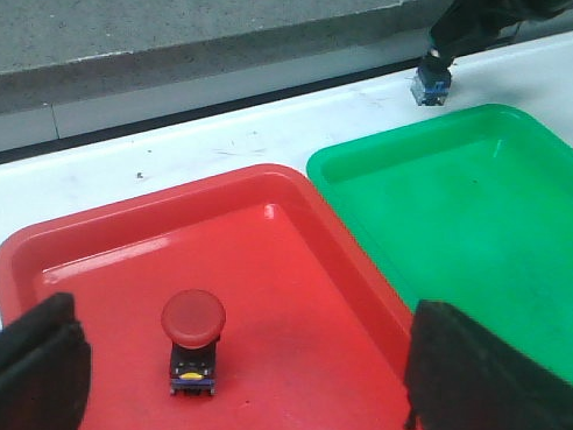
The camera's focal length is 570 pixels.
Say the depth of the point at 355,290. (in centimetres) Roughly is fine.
44 cm
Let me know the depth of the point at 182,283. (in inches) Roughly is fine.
18 in
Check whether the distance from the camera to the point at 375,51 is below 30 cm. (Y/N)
N
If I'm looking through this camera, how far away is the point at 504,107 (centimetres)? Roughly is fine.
61 cm
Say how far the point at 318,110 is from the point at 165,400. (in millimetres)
364 mm
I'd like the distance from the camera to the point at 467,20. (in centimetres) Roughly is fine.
51 cm
